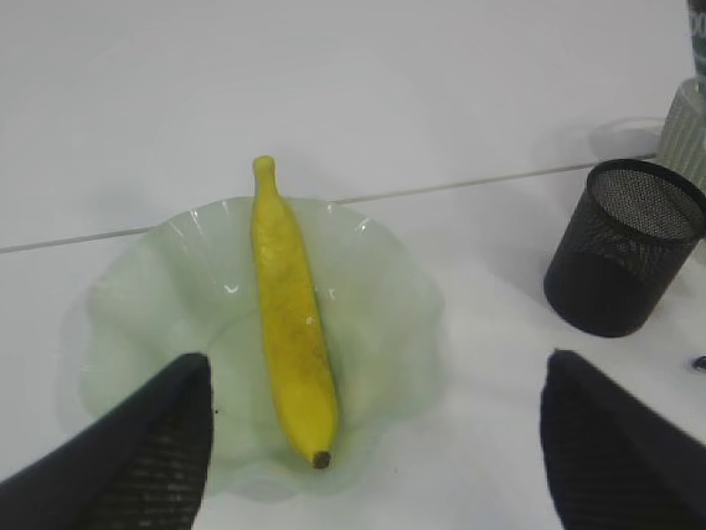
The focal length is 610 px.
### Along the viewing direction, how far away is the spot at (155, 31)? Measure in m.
0.703

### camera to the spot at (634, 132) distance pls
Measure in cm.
64.1

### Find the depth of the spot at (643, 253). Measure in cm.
38.7

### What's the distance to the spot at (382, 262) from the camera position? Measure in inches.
16.7

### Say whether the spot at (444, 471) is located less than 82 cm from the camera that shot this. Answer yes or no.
yes

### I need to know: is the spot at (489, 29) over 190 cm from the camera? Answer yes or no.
no

